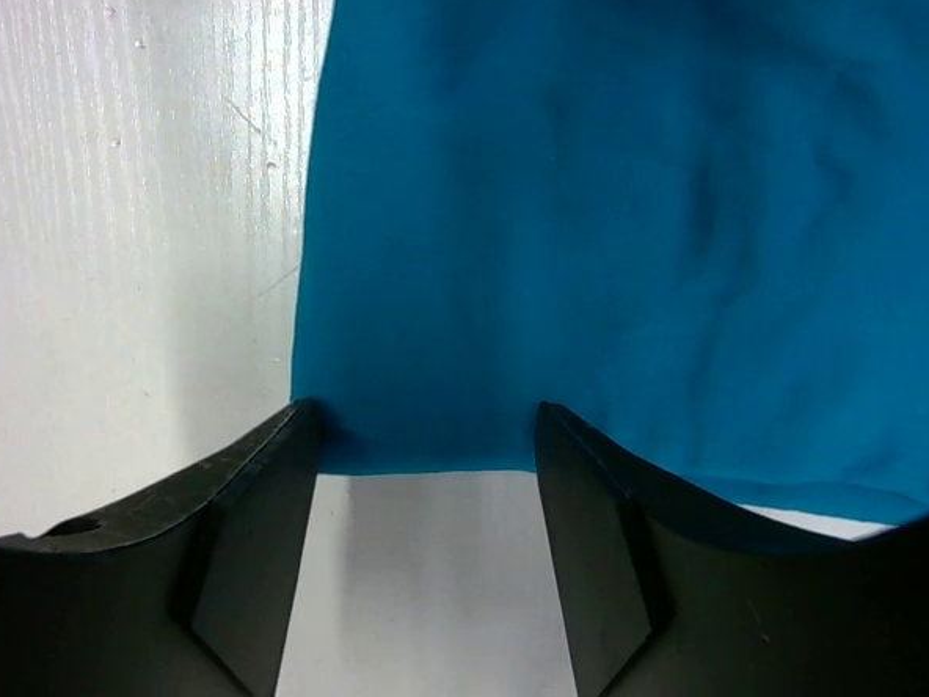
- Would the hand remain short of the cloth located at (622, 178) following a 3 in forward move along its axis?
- no
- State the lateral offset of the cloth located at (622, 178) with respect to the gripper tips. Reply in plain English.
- To line the gripper up with the cloth located at (622, 178), it needs to move 49 mm right.
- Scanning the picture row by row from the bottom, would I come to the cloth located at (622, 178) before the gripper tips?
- No.
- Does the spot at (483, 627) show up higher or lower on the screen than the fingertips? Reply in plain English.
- The spot at (483, 627) is lower in the 2D image.
